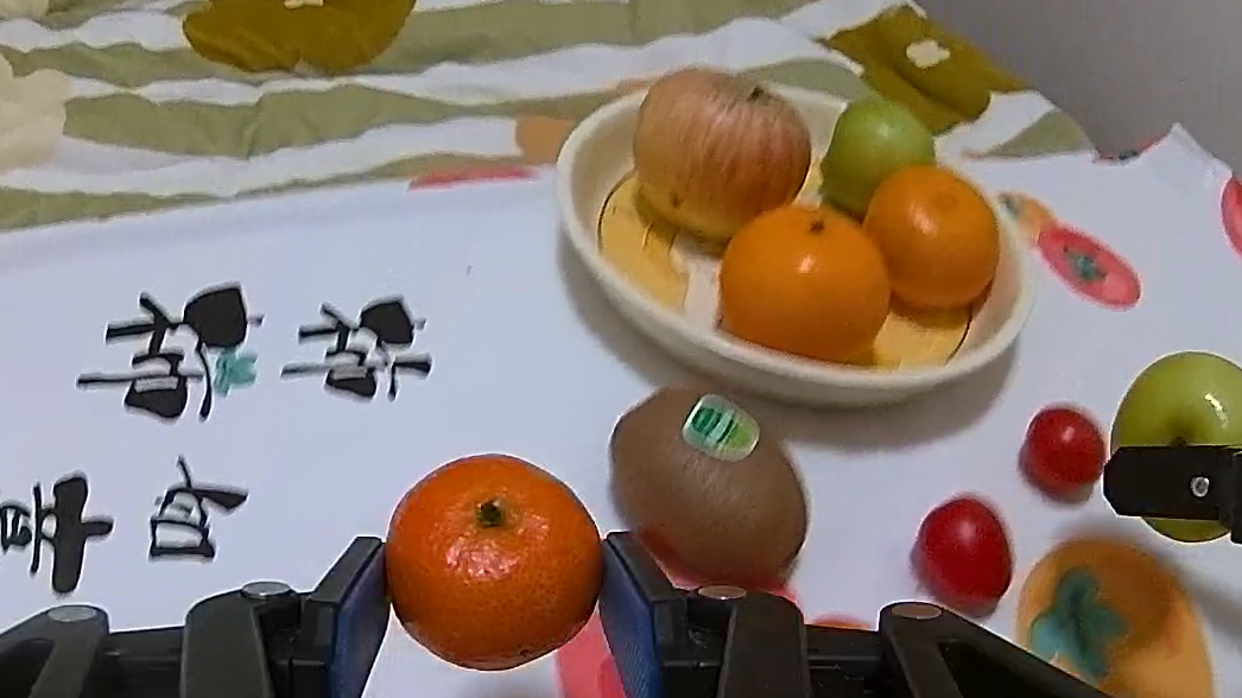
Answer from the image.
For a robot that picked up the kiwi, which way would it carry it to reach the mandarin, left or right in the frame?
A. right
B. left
B

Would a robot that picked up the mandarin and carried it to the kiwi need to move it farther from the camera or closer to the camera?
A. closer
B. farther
B

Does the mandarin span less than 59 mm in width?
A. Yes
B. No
A

